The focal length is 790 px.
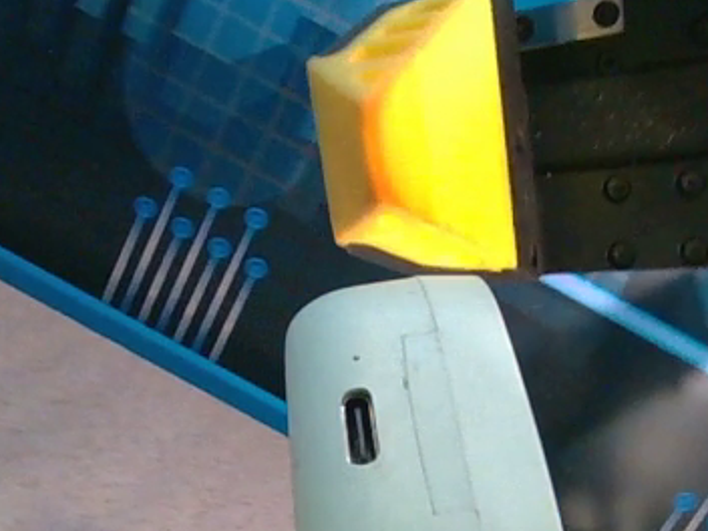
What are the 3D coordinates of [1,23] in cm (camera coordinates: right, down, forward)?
(-29.5, -20.2, 70.9)

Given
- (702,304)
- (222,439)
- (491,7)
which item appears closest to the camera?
(491,7)

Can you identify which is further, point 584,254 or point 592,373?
point 592,373

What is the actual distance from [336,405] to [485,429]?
1.6cm

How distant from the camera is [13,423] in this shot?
0.491m

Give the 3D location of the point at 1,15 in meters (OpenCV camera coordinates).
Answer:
(-0.294, -0.209, 0.707)

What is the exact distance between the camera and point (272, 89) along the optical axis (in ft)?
2.198

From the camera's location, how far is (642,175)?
168 millimetres

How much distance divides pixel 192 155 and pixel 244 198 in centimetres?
5.7

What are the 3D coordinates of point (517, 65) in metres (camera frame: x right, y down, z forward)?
(0.036, -0.043, 0.172)

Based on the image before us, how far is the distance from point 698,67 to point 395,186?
0.083 metres

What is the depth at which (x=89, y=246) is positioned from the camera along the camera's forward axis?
72.5 centimetres

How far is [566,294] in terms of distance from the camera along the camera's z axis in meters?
0.643

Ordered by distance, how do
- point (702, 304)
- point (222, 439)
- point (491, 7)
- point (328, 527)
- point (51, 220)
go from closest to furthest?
point (328, 527), point (491, 7), point (222, 439), point (702, 304), point (51, 220)

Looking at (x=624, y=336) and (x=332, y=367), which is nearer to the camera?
(x=332, y=367)

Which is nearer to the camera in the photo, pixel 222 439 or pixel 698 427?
pixel 222 439

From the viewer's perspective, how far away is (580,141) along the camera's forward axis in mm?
175

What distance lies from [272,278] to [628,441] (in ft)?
1.116

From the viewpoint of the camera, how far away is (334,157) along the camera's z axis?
0.418ft

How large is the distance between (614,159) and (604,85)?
0.016m

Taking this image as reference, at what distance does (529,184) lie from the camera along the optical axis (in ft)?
0.577

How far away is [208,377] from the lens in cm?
69.5

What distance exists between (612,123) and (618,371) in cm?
51.5
